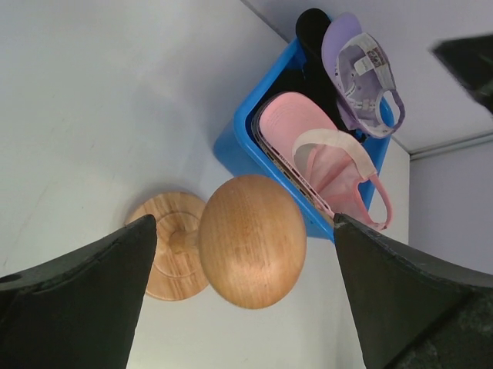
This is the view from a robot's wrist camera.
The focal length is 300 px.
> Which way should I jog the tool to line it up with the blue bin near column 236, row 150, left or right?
It's left for the blue bin near column 236, row 150.
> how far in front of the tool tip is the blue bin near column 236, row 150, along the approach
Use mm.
The blue bin near column 236, row 150: 246mm.
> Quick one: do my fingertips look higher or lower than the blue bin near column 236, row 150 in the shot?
In the shot, the fingertips appear lower than the blue bin near column 236, row 150.
